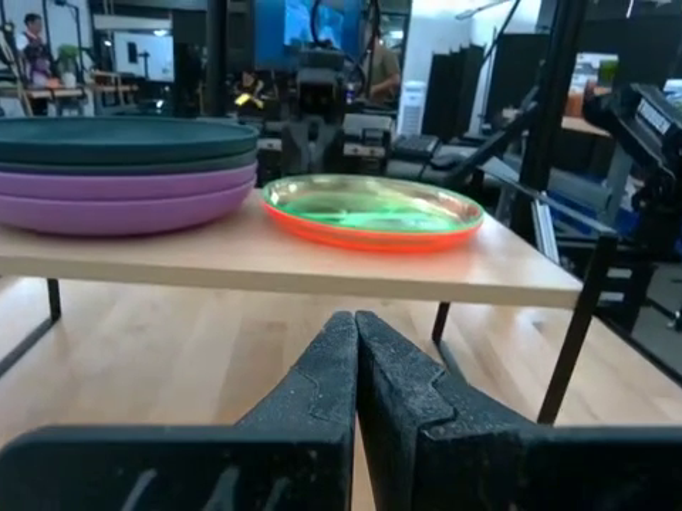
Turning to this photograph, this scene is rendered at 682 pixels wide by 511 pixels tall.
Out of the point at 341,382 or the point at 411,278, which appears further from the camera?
the point at 411,278

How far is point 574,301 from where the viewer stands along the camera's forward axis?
0.853 feet

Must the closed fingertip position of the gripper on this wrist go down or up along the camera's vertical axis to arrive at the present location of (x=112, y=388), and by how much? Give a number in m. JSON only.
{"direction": "down", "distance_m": 0.086}

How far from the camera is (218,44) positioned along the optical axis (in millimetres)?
968

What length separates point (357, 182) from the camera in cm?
39.0

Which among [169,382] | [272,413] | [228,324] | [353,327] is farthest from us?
[228,324]

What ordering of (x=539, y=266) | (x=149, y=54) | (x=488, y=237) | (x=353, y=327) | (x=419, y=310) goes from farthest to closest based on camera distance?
(x=149, y=54)
(x=419, y=310)
(x=488, y=237)
(x=539, y=266)
(x=353, y=327)

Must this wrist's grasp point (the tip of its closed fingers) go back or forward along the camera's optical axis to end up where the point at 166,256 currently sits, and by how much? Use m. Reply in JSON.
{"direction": "forward", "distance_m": 0.133}

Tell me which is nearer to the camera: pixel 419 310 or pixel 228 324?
pixel 228 324

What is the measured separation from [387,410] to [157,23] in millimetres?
3868

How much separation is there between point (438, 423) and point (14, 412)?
372 millimetres

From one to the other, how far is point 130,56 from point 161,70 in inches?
9.41

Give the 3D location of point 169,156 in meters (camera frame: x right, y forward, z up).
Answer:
(-0.093, 0.244, 0.053)

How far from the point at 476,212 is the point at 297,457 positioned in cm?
29.8

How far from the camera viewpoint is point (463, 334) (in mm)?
483

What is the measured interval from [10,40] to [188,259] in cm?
373.0

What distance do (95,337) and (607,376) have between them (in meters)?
0.478

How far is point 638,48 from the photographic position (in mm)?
3284

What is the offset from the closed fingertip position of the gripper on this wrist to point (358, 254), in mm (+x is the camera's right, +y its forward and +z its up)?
(7, 161, 20)

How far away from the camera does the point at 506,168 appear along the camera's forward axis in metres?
0.810

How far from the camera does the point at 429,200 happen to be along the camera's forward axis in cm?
36.4

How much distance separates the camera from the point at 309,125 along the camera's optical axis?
53.0 centimetres

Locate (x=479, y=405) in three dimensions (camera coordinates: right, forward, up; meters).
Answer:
(0.019, 0.065, -0.021)

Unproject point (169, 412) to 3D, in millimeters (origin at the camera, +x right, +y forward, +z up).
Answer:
(-129, 336, -118)

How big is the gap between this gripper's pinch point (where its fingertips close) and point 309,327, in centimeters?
36.8

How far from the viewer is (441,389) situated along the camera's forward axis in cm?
6.9

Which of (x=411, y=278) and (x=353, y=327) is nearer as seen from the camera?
(x=353, y=327)
